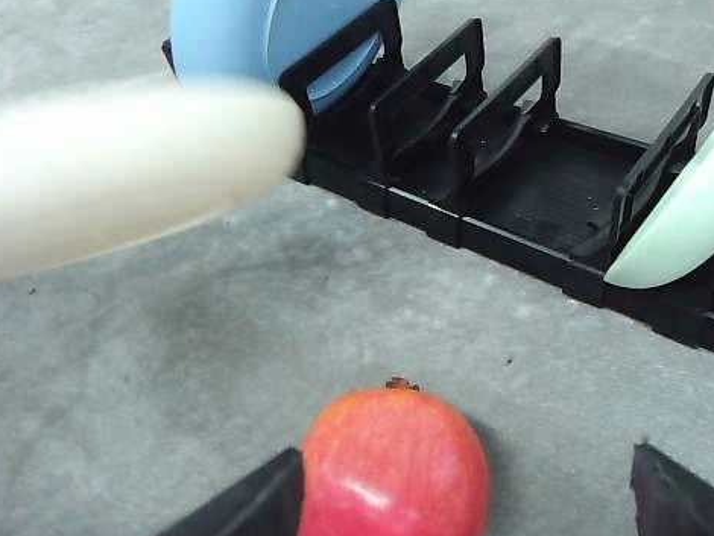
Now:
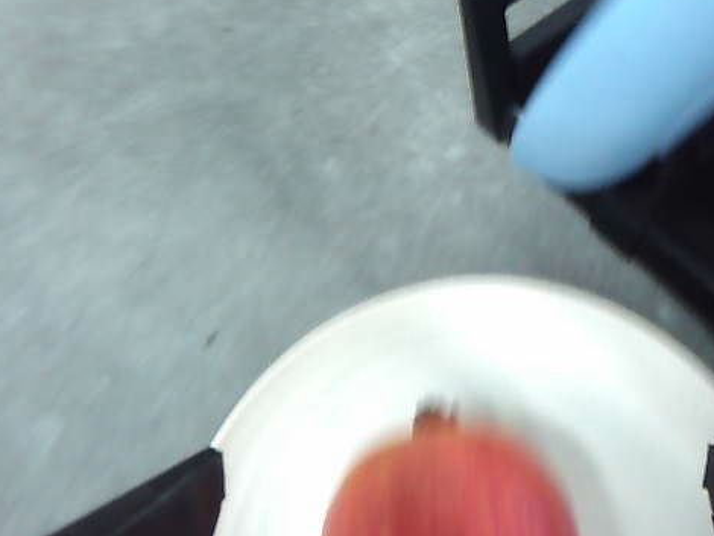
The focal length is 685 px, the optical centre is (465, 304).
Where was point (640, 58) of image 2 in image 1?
[202, 7]
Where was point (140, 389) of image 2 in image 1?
out of view
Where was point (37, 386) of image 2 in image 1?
out of view
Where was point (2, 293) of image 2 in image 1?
out of view
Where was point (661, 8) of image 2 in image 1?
out of view
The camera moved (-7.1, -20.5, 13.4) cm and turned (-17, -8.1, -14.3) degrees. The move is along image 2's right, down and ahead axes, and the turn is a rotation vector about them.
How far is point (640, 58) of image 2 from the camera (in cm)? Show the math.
In image 1: (202, 7)
Lens distortion: small
With the camera's turn undone = (202, 7) rotated by (17, 8.1, 14.3) degrees = (386, -317)
Disparity in y = -317 - 58 = -375 px
Pixels from centre = -317 - 304 = -621 px
Depth = (focal length * move down - pixels from centre * move ahead) / disparity = (685 * (-20.5) - (-621) * 13.4) / (-375) = (-14042.5 - (-8321.4)) / (-375) = -5721.1 / (-375) = 15.3 cm
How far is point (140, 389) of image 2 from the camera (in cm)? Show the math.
In image 1: out of view, so can't triangulate
Depth: about 28.1 cm
